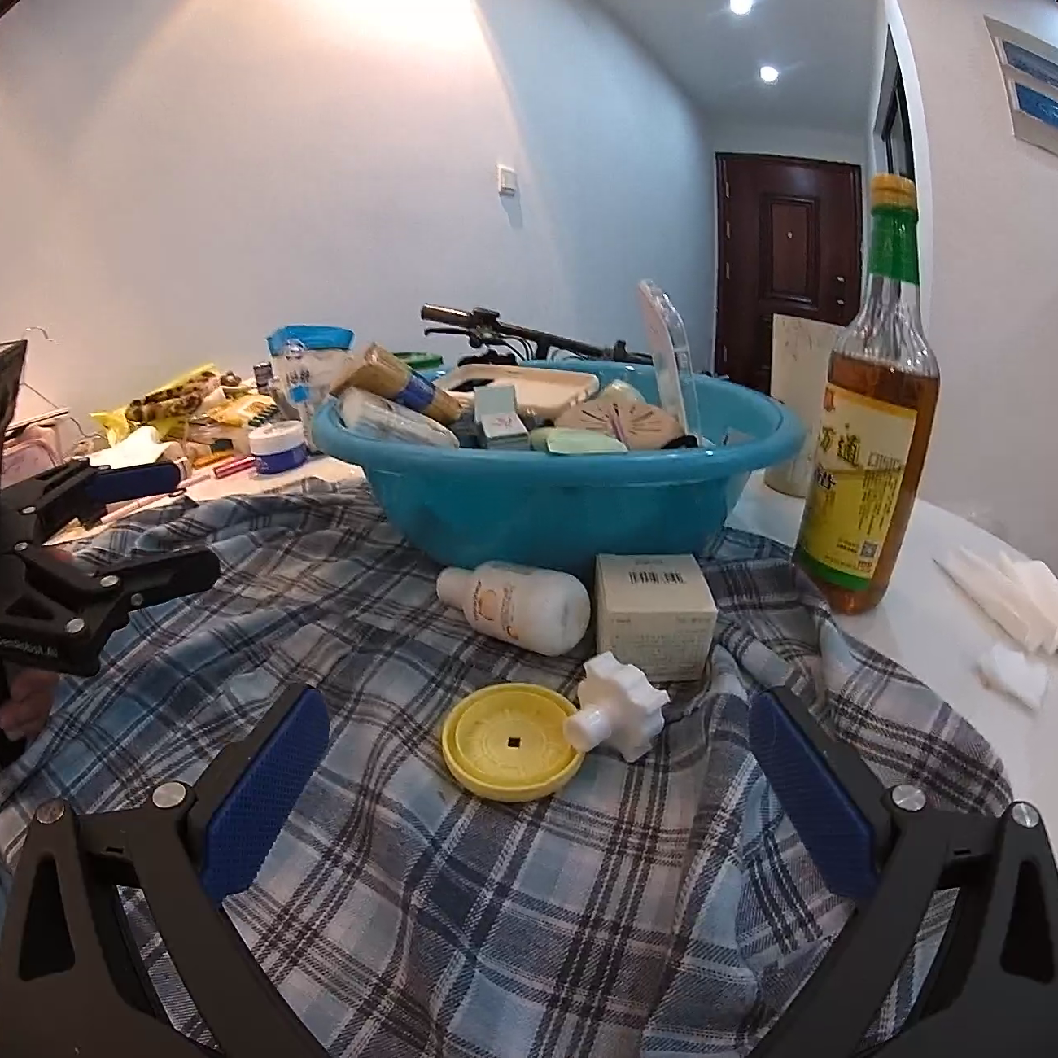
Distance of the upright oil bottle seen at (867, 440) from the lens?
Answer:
approx. 222 mm
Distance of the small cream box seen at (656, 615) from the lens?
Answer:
approx. 212 mm
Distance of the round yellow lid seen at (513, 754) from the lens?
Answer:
approx. 191 mm
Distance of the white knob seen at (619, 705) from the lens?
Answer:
approx. 181 mm
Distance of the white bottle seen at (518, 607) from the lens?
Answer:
approx. 231 mm
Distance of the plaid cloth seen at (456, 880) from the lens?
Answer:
approx. 144 mm
